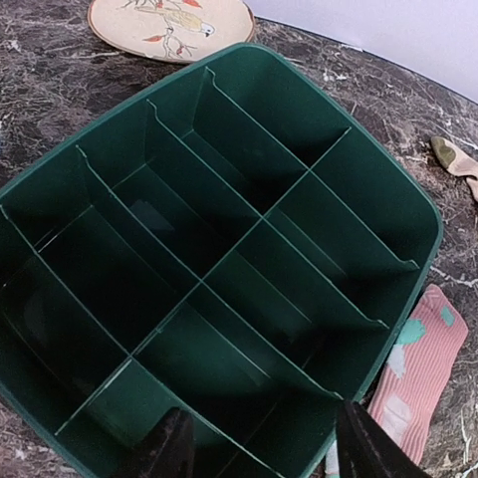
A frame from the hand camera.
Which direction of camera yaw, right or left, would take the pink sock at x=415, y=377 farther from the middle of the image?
left
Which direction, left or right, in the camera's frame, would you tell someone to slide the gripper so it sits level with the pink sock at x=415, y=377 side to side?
right
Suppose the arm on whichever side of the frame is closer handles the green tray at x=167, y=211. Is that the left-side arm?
yes
